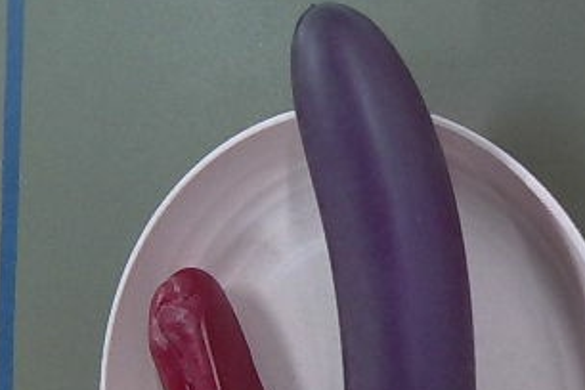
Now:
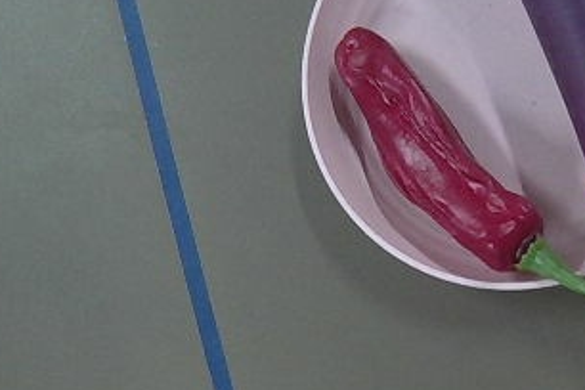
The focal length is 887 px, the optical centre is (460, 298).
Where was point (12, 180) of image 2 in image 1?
out of view
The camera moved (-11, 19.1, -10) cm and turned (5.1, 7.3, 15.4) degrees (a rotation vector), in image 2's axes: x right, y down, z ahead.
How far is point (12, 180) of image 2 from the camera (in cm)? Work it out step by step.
Match in image 1: out of view, so can't triangulate
Depth by eye: about 48.3 cm
